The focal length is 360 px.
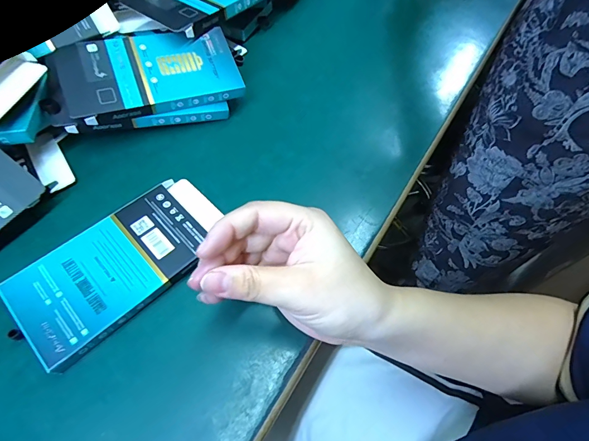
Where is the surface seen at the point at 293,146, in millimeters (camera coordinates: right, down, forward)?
(-1, -73, 348)

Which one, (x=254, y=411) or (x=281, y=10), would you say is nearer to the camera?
(x=254, y=411)

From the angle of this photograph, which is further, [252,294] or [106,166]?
[106,166]

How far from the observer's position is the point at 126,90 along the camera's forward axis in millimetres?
316

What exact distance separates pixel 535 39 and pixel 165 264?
0.507 m

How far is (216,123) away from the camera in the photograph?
35.4 centimetres

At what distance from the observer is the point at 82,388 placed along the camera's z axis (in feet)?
0.759

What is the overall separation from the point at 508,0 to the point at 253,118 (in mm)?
391

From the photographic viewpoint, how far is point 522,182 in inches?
20.39

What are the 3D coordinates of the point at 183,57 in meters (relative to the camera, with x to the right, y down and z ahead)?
(-0.106, -0.156, 0.340)

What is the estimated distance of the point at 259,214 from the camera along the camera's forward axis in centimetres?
20.9

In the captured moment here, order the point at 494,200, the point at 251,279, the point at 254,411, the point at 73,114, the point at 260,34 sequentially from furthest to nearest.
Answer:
the point at 494,200 → the point at 260,34 → the point at 73,114 → the point at 254,411 → the point at 251,279

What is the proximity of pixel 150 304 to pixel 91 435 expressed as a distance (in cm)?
8.4

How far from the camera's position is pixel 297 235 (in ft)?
0.709

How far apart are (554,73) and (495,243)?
0.294 meters

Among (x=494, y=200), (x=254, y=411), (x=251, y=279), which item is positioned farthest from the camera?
(x=494, y=200)

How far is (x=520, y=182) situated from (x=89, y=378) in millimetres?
570

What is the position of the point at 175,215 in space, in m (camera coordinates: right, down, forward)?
(-0.096, -0.004, 0.286)

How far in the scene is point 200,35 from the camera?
0.350m

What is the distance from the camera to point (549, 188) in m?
0.500

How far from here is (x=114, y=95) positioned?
31.2cm

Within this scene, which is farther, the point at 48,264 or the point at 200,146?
the point at 200,146

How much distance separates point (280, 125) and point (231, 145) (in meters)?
0.056
